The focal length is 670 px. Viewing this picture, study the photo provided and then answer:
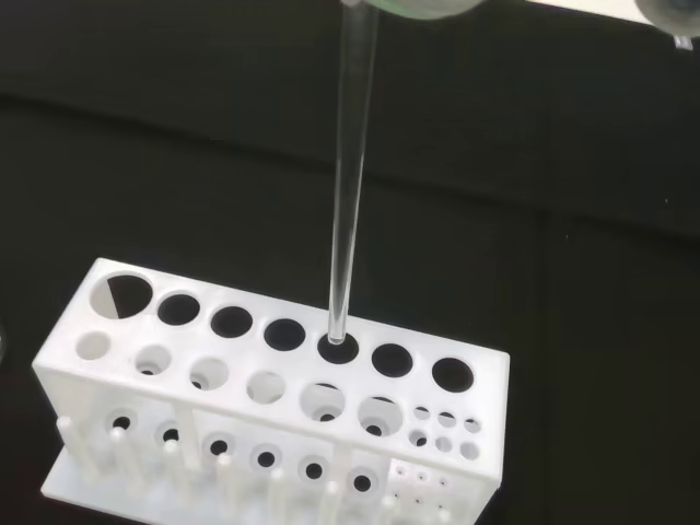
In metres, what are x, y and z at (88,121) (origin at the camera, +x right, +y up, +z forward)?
(-0.221, 0.118, 0.562)

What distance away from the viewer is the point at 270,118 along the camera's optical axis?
0.591 m

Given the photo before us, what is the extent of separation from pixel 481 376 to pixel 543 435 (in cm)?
11.1

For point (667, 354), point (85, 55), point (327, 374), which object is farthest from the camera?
point (85, 55)

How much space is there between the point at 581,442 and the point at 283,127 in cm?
34.9

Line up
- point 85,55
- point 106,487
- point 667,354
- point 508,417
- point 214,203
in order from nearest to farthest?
point 106,487, point 508,417, point 667,354, point 214,203, point 85,55

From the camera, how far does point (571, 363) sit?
1.499ft

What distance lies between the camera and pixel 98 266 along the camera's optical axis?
1.185 ft

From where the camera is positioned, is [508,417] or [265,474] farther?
[508,417]

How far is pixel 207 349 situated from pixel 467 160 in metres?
0.331

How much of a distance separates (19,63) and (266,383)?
438 millimetres

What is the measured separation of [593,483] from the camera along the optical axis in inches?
15.87

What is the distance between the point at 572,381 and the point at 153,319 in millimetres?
274

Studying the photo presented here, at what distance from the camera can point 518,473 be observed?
0.402m

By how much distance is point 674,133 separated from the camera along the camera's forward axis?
639 millimetres

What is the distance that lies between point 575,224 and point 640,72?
0.843 feet

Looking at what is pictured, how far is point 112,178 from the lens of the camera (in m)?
0.523

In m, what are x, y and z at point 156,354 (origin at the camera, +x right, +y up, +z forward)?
(-0.098, -0.046, 0.336)

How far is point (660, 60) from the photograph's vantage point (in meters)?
0.720

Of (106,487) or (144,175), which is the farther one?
(144,175)

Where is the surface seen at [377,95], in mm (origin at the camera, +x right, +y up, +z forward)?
(23, 158, 629)

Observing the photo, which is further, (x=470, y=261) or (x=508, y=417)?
(x=470, y=261)

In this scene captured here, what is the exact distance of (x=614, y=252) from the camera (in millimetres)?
529
